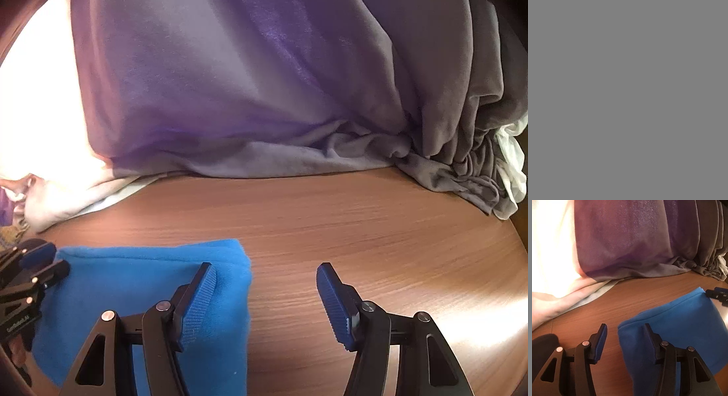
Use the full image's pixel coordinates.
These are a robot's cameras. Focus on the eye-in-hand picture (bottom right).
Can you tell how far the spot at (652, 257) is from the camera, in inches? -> 11.3 in.
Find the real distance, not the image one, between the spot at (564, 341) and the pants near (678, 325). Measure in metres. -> 0.231 m.
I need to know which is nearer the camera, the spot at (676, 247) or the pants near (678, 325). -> The pants near (678, 325).
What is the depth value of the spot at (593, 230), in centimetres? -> 16.1 cm.
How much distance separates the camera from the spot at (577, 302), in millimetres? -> 225 mm.
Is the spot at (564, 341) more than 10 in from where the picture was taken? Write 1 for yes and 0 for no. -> 0
